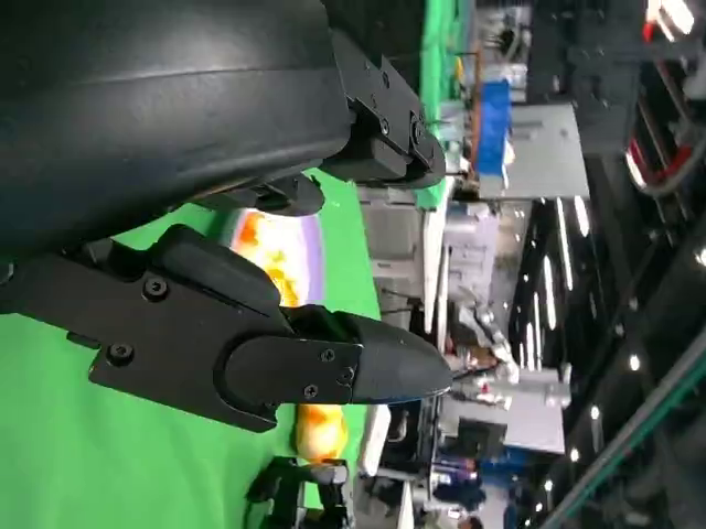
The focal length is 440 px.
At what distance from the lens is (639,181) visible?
15.718 ft

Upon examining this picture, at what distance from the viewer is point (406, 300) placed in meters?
4.283

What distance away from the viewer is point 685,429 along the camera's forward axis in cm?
354.1

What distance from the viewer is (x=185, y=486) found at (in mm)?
295

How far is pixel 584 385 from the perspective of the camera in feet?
16.532

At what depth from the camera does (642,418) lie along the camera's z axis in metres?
3.795

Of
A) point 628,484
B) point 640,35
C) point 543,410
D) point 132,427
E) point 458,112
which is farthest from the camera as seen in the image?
point 628,484

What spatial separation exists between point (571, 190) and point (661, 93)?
16.134 feet

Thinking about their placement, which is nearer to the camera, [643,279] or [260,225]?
[260,225]

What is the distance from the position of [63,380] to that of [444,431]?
2.867m

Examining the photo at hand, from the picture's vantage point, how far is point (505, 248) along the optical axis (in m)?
7.076

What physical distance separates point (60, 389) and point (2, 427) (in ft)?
0.086

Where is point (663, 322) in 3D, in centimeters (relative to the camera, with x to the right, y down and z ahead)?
(269.5, 50.0, 380.4)

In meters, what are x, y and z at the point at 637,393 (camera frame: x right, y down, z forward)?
(2.769, 1.280, 4.281)

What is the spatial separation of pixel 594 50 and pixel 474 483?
269.6cm

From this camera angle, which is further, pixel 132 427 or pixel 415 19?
pixel 415 19

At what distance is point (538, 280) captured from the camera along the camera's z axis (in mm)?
6233

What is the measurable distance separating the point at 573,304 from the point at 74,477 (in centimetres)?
598.3

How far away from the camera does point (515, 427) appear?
261.4 cm

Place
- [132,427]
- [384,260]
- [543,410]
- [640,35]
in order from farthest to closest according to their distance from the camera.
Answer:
[543,410], [640,35], [384,260], [132,427]

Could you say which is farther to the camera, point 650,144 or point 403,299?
point 650,144

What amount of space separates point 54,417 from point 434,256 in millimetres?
1524

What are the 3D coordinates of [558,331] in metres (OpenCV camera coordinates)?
(2.577, 0.843, 5.584)
